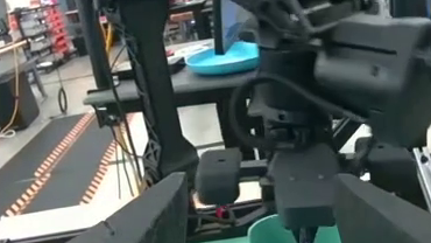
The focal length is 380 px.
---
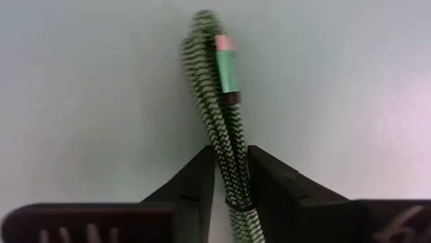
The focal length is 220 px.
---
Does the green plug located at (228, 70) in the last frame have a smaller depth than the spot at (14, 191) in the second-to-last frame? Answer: yep
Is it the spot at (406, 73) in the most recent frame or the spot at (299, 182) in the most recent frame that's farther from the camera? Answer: the spot at (406, 73) in the most recent frame
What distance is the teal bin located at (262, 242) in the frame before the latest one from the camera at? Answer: 0.515 m
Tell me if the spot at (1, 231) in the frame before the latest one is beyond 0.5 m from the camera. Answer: yep
